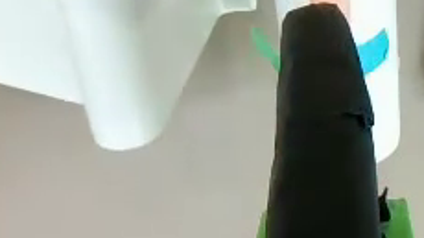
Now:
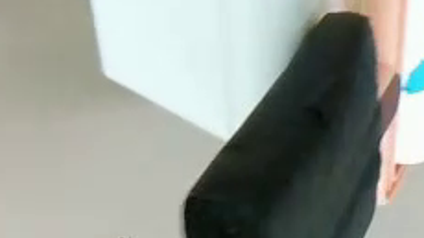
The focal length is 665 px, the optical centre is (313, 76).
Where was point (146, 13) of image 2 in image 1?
out of view
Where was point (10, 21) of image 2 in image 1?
out of view
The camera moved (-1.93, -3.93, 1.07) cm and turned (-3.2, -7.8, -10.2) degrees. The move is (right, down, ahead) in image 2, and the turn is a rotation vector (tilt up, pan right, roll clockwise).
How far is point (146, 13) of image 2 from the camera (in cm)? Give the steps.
Same point in image 1: out of view, so can't triangulate
Depth ≈ 23.7 cm
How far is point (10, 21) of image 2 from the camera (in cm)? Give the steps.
Same point in image 1: out of view, so can't triangulate
Depth ≈ 25.6 cm
